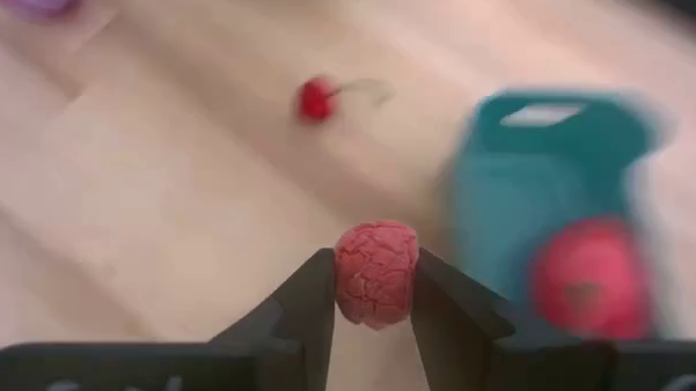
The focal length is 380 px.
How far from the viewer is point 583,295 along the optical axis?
0.621 feet

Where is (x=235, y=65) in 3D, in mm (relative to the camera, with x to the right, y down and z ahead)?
(-74, -86, 244)

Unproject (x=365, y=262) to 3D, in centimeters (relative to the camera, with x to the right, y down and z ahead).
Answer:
(0.4, 1.7, 9.5)

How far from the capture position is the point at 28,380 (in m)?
0.034

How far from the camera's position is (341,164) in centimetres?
23.3

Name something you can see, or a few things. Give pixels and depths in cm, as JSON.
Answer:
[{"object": "teal tupperware", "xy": [550, 205], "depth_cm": 23.1}]

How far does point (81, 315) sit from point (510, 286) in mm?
234

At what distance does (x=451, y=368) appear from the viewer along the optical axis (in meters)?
0.074

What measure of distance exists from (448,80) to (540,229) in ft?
0.376

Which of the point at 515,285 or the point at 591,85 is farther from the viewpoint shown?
the point at 591,85

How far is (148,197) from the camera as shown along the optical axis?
21.4cm

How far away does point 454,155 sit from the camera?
244 millimetres

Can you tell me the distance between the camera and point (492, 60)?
0.268 meters

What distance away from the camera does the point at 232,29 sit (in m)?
0.252

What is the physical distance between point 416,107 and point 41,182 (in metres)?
0.232

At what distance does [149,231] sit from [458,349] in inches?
7.57

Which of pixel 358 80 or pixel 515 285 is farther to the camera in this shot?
pixel 358 80
